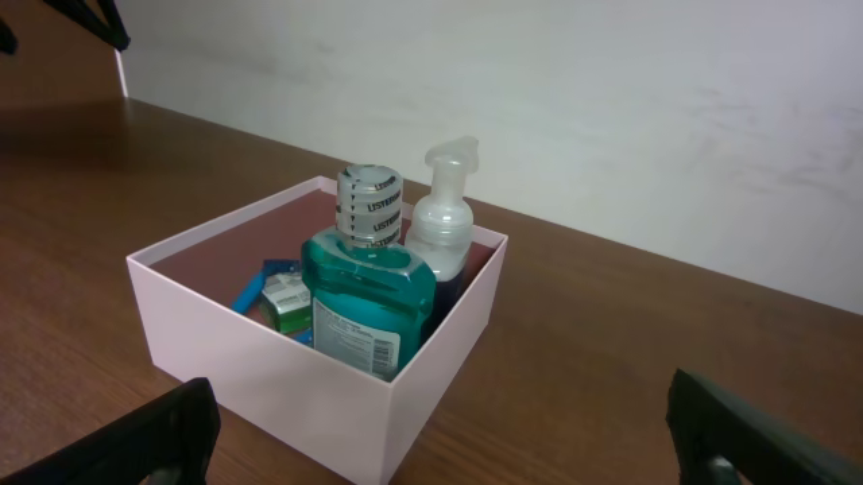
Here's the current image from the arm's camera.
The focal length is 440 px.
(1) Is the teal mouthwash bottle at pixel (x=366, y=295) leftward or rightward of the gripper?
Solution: Left
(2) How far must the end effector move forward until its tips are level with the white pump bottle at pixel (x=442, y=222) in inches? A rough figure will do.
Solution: About 8 inches
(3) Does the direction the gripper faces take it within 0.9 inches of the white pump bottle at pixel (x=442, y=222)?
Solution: Nope
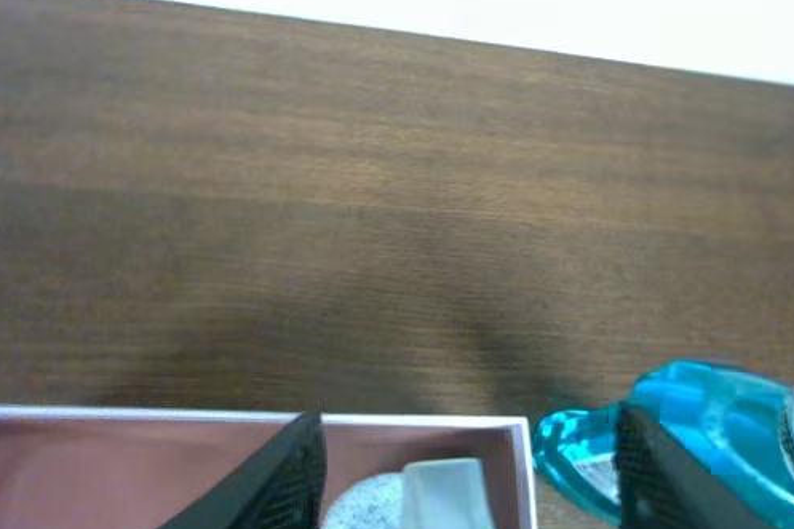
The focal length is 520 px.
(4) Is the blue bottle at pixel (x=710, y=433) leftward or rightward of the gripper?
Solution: Right
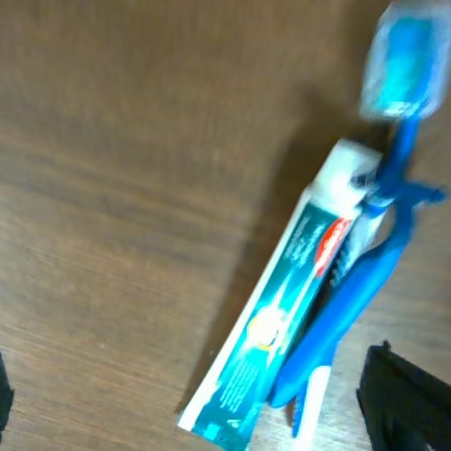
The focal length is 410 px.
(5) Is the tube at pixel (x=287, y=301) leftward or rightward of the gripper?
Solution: Right
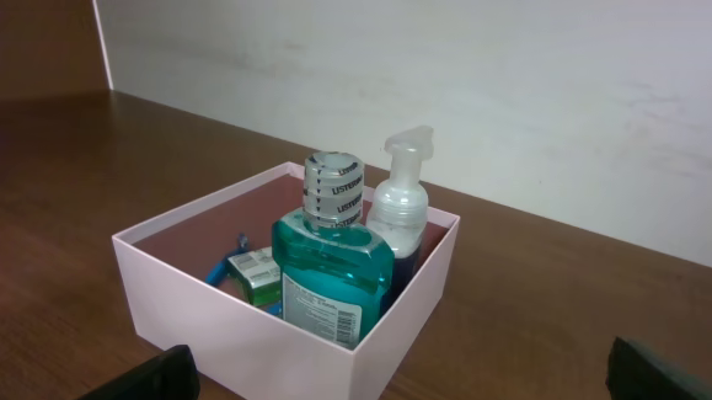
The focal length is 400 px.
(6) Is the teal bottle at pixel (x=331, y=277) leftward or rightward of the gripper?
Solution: Left
